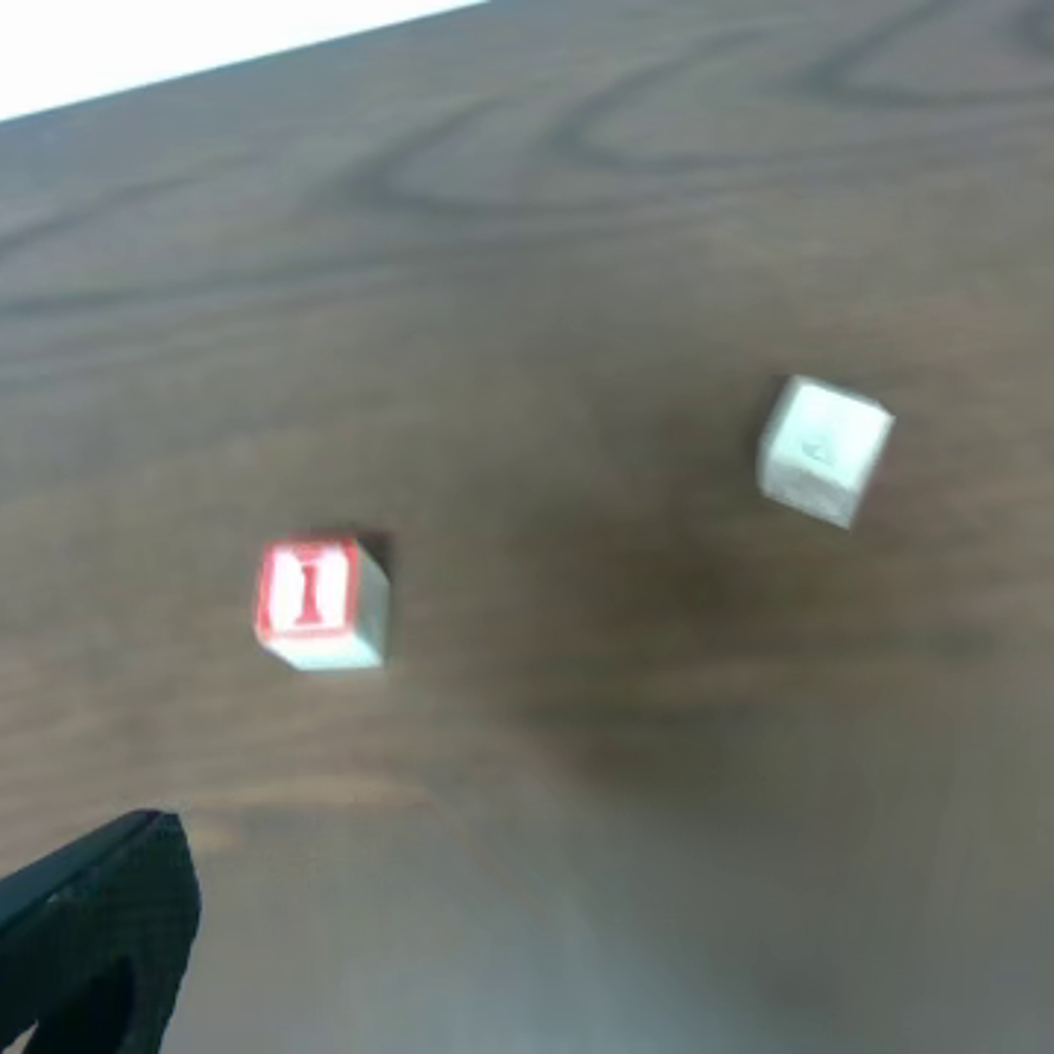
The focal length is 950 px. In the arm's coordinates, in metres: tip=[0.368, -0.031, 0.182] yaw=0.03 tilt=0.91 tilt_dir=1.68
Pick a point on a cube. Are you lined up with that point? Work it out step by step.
Cube: at (326, 581)
Spot straight below the gripper: (679, 941)
Error right in the image ≈ -0.104 m
Error up in the image ≈ 0.098 m
Image right, in the arm's axes = (cos(yaw), sin(yaw)) = (cos(0.03), sin(0.03)) = (1.000, 0.030)
Image up, in the arm's axes = (-sin(yaw), cos(yaw)) = (-0.030, 1.000)
Move = error right * image right + error up * image up = -0.104 * (1.000, 0.030) + 0.098 * (-0.030, 1.000) = (-0.107, 0.095) m
Goal = tip + move = (0.368, -0.031) + (-0.107, 0.095) = (0.261, 0.064) m
Length of the move = sqrt((-0.107)^2 + 0.095^2) = 0.143 m
Lined up (within 0.02 m)? 0.143 >= 0.02, so no
